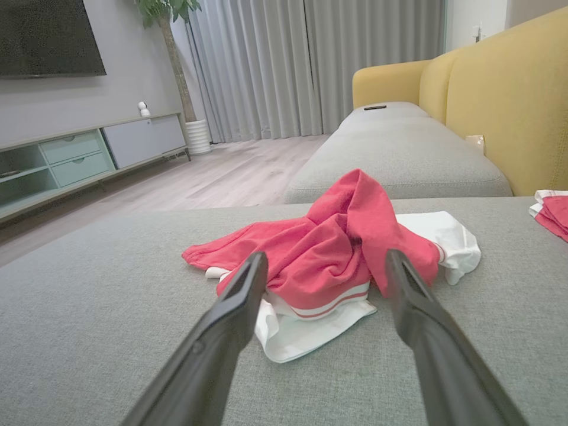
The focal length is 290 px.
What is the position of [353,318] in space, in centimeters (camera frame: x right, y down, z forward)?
(5.7, 8.7, 23.0)

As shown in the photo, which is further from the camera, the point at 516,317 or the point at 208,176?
the point at 208,176

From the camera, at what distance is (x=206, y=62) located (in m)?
4.103

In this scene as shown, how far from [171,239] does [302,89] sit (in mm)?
3780

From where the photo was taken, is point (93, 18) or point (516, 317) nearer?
point (516, 317)

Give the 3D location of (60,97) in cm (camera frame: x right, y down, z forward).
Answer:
(-174.6, -90.2, 253.0)

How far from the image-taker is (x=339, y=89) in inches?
146.24

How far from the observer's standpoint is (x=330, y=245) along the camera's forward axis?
229mm

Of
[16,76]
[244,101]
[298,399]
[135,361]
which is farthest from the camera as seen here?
[244,101]

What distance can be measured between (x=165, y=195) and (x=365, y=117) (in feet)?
4.893

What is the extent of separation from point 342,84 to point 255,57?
114.1cm

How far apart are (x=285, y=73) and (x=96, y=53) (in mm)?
1990

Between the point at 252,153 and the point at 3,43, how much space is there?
1.961 metres

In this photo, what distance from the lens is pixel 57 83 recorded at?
251.3cm

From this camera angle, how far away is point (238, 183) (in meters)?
2.223

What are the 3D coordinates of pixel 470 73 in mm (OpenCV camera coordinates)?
(703, -533, 1054)

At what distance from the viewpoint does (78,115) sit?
8.782 ft

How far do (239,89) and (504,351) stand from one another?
4357mm

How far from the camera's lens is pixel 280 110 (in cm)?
402.4

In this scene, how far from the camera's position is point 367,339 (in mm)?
213

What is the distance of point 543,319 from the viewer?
0.631ft

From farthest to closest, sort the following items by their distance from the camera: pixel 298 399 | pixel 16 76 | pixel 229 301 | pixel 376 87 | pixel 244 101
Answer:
1. pixel 244 101
2. pixel 376 87
3. pixel 16 76
4. pixel 298 399
5. pixel 229 301

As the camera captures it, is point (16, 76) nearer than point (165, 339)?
No
